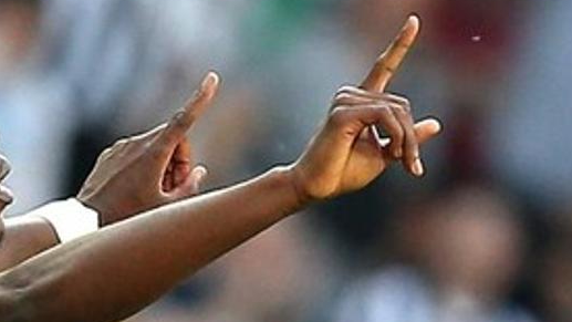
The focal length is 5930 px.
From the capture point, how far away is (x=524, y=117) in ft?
82.7

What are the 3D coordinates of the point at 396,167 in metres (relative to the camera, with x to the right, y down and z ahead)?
(0.44, 0.03, 23.87)

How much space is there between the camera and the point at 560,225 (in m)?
24.5

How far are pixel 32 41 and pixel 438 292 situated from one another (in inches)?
75.0

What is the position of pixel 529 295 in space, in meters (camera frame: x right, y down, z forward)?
(0.97, 0.54, 23.68)

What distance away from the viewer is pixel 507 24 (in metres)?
25.1

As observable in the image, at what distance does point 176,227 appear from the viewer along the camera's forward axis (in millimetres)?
9748

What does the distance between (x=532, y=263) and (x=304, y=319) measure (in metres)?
1.22

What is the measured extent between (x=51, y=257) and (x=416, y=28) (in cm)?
83

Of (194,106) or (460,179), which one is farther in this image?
(460,179)

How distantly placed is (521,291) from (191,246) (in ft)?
45.9

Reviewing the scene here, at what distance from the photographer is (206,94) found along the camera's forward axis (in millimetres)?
11001

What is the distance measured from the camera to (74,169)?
22386 millimetres

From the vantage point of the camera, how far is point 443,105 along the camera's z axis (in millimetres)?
24589

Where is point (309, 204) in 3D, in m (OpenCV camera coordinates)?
(0.04, 0.07, 9.97)

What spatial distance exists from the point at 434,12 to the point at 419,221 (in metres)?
1.50

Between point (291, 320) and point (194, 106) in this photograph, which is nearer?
point (194, 106)

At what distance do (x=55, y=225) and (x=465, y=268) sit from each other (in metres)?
10.6

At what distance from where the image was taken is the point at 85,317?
32.0ft

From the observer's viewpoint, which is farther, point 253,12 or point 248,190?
point 253,12

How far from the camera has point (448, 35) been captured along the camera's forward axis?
2497cm
